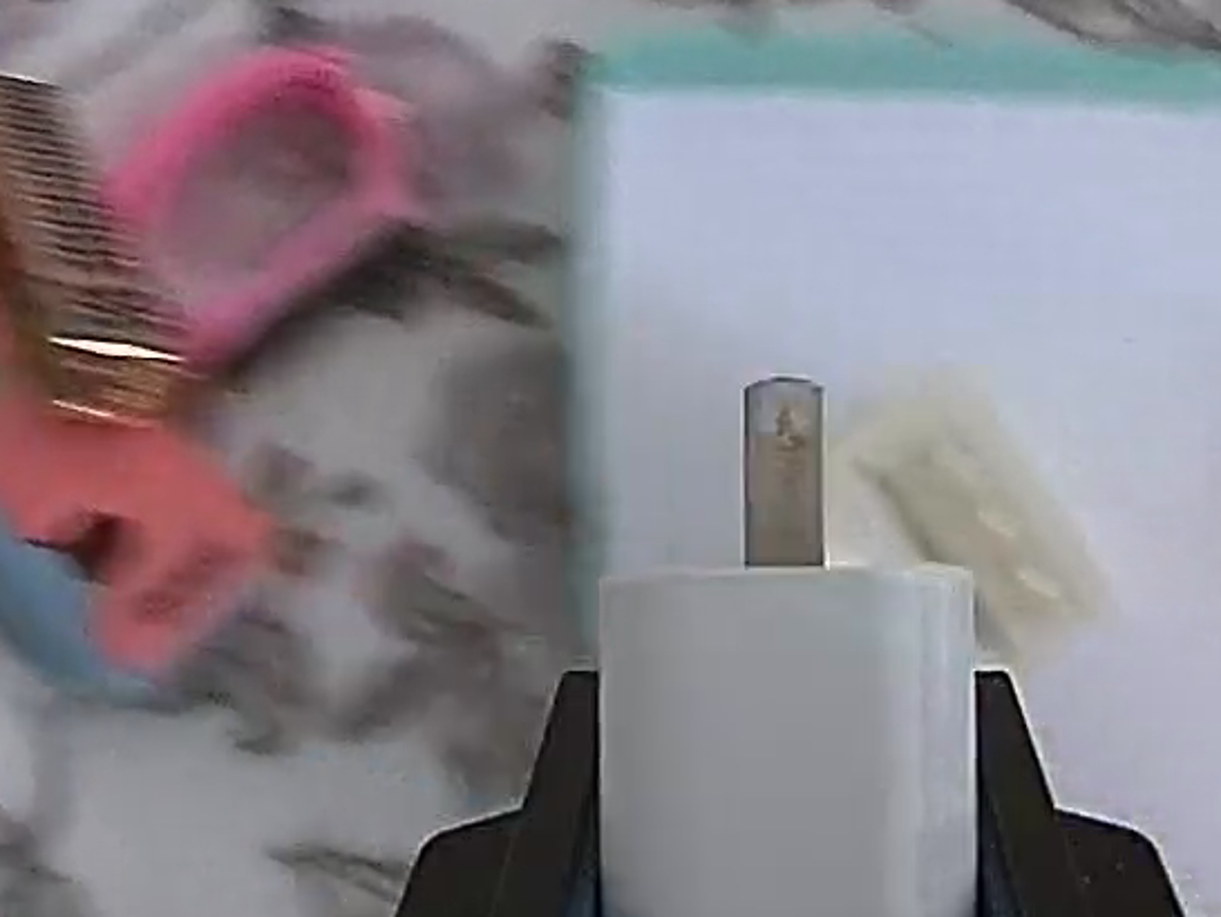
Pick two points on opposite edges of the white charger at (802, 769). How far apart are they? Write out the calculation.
True span ~ 2.7 cm
Edge pixels: (602, 769), (973, 769)
Span in pixels = 973 - 602 = 371 px
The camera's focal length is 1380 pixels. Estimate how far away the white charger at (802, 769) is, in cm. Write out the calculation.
Distance from the camera = focal length * true span / span in pixels = 1380 * 2.7 / 371 = 10.0 cm
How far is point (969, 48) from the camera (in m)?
0.247
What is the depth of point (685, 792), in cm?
9.3
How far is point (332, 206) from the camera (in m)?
0.242
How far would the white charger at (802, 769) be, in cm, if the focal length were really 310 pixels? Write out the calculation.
Distance from the camera = focal length * true span / span in pixels = 310 * 2.7 / 371 = 2.3 cm
